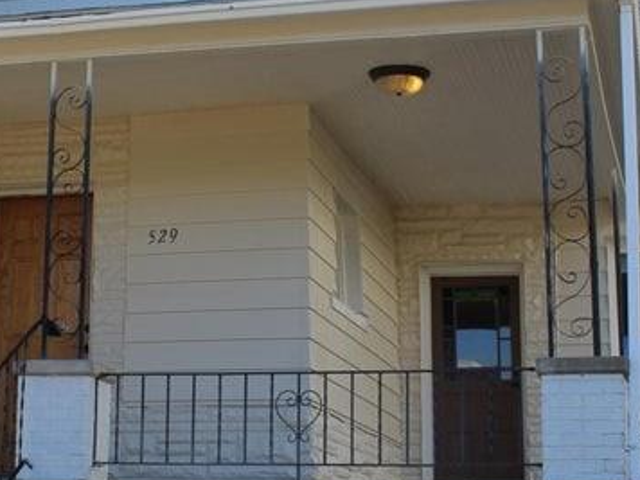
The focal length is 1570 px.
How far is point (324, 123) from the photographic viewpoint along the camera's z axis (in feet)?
37.2

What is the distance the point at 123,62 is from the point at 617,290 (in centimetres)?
567

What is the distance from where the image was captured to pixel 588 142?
8.81 m

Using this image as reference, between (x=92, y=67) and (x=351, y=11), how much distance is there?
1.82 m

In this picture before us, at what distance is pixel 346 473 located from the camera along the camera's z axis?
37.0ft

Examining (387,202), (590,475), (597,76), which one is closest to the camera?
(590,475)

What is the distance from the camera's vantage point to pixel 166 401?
10.3 metres

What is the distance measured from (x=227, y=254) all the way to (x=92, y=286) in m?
1.05

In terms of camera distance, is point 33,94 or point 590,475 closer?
point 590,475

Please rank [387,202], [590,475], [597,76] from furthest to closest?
[387,202], [597,76], [590,475]

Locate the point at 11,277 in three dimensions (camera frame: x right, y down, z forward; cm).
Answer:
(-229, 28, 1151)

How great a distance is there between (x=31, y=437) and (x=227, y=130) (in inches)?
122

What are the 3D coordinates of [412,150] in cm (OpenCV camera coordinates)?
(70, -69, 1219)

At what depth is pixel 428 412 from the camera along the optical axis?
541 inches

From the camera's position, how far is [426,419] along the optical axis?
13694mm

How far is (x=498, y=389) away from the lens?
45.3 feet

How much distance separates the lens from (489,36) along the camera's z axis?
30.9 feet

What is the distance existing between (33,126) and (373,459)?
3.74 m

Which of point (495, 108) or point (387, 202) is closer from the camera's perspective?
point (495, 108)

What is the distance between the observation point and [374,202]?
43.2 feet

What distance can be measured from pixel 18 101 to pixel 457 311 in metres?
4.80

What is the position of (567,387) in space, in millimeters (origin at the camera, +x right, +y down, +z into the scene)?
(1268, 765, 8375)
